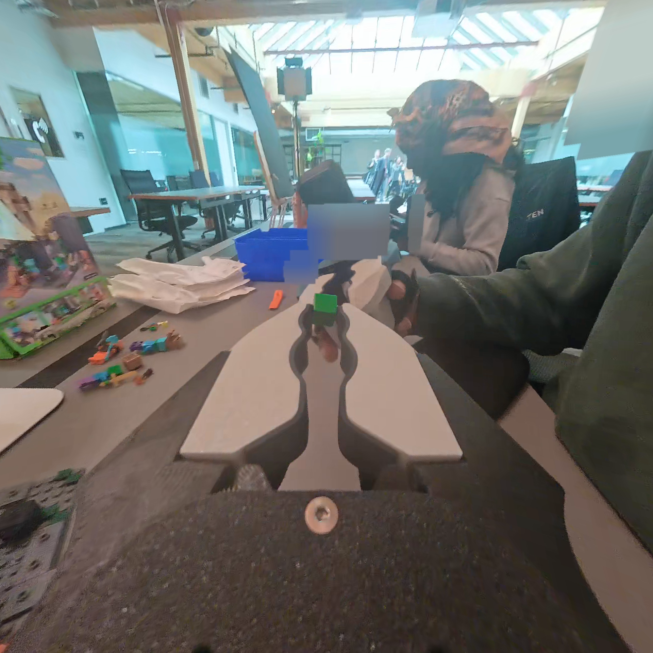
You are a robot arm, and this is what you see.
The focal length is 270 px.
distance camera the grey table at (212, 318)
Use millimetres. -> Depth: 485 mm.
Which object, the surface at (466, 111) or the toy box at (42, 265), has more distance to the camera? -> It would be the surface at (466, 111).
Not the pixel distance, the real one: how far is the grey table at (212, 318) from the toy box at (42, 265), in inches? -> Close to 9.6 in.
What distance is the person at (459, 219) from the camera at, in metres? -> It's about 0.854 m away.
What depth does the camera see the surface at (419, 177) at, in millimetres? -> 823 mm or so.
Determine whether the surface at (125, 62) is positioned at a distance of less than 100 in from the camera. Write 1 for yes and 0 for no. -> 0
